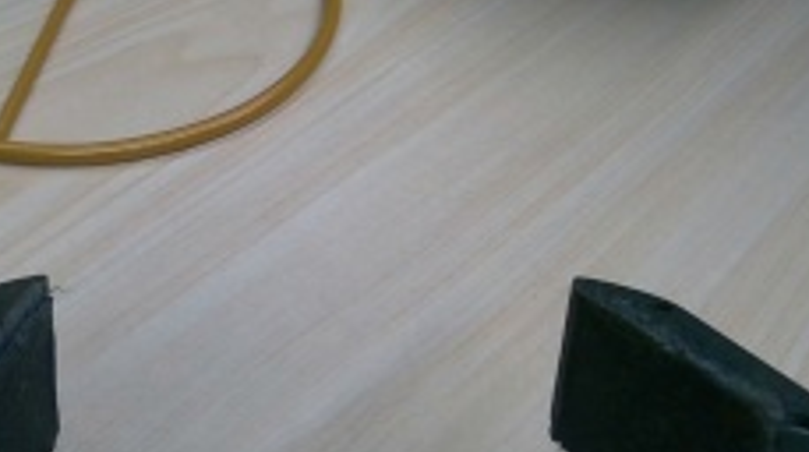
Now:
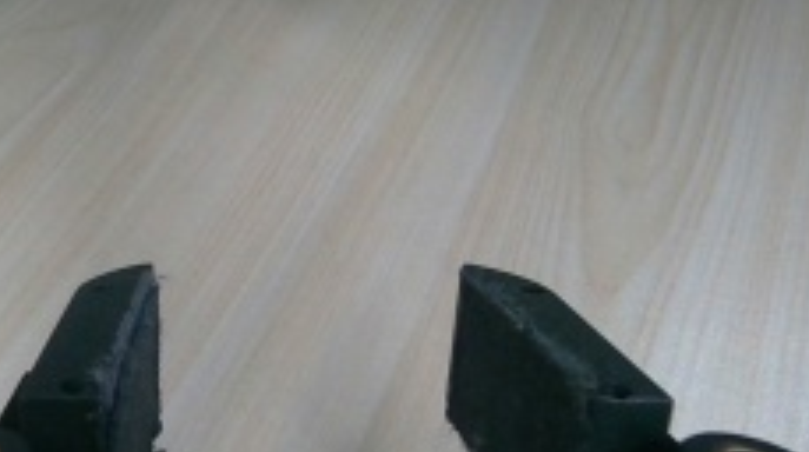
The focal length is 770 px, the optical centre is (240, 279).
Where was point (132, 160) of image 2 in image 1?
[548, 20]
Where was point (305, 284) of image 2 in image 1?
[693, 146]
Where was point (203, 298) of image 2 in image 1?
[604, 129]
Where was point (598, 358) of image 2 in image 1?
on the gripper
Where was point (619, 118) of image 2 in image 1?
out of view
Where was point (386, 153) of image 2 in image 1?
[772, 77]
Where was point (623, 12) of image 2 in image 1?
out of view
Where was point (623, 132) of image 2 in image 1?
out of view
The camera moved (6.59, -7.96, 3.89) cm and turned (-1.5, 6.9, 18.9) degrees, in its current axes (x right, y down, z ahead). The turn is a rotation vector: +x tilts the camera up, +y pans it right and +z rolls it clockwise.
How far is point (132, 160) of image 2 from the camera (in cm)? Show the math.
In image 1: (548, 20)
Lens distortion: small
Without the rotation = (548, 20) rotated by (1.5, -6.9, -18.9) degrees = (349, -63)
Disparity in y = -63 − 160 = -223 px
Pixels from centre = -63 − 279 = -342 px
Depth = (focal length × move down − pixels from centre × move ahead) / disparity = (770 × (-7.96) − (-342) × 3.89) / (-223) = (-6129.2 − (-1330.38)) / (-223) = -4798.82 / (-223) = 21.5 cm
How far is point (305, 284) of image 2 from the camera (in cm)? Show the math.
In image 1: (693, 146)
Lens distortion: small
Without the rotation = (693, 146) rotated by (1.5, -6.9, -18.9) degrees = (514, 15)
Disparity in y = 15 − 284 = -269 px
Pixels from centre = 15 − 279 = -264 px
Depth = (focal length × move down − pixels from centre × move ahead) / disparity = (770 × (-7.96) − (-264) × 3.89) / (-269) = (-6129.2 − (-1026.96)) / (-269) = -5102.24 / (-269) = 19.0 cm
